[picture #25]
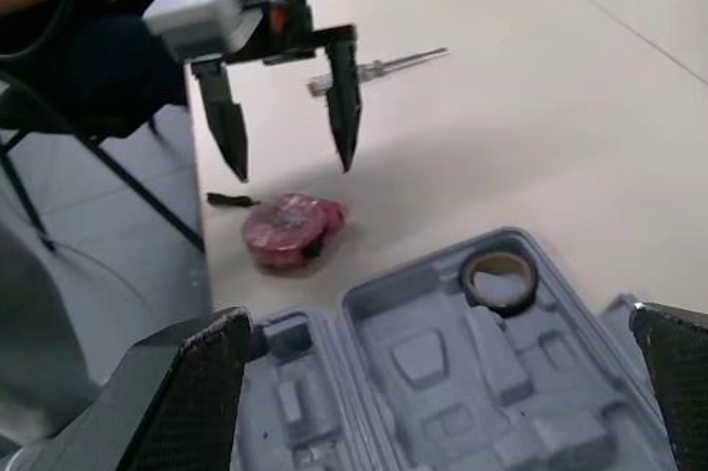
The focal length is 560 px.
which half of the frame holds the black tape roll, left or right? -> right
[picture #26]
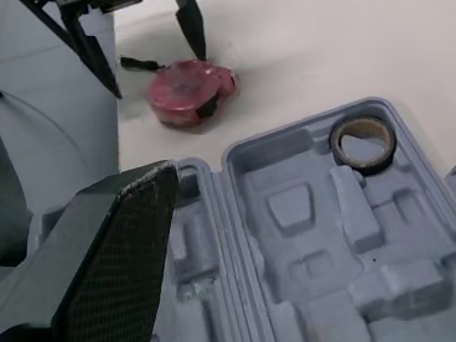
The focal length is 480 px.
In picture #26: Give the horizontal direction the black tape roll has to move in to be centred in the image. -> left
